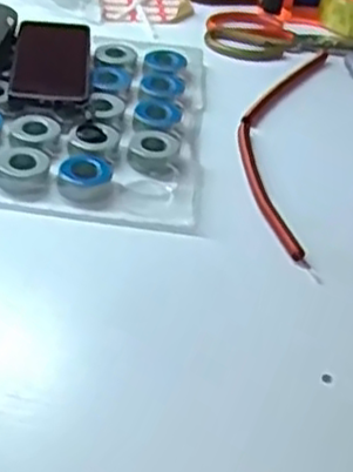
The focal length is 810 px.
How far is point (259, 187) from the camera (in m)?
0.769
